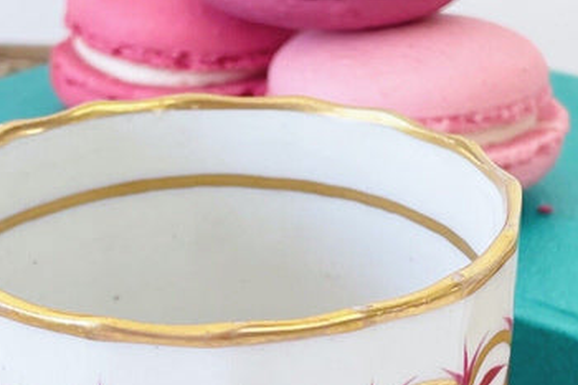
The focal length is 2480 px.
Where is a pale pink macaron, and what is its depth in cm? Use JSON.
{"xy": [440, 85], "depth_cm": 35.0}
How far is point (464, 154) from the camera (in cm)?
28.9
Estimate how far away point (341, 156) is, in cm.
30.4
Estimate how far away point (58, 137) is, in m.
0.301
